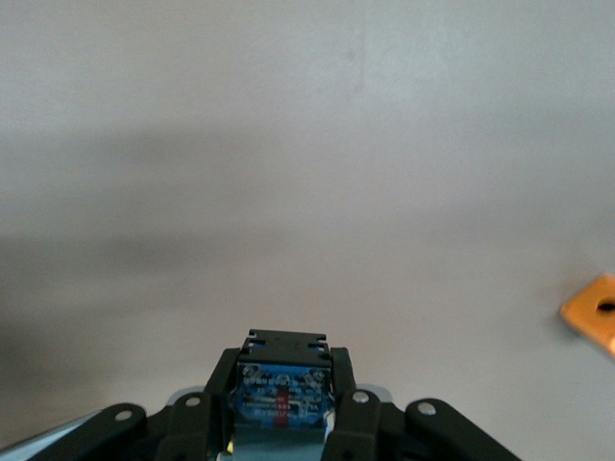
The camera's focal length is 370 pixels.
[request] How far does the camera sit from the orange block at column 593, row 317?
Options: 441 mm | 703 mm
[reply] 441 mm
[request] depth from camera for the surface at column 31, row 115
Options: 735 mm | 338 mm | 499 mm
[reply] 338 mm
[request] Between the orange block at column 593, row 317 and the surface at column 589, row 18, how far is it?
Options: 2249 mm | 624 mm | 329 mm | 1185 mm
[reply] 329 mm
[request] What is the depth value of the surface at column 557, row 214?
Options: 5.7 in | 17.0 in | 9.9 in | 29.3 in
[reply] 17.0 in
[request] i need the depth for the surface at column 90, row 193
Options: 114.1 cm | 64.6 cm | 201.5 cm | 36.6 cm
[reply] 36.6 cm
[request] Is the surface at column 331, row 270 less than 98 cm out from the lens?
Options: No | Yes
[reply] Yes
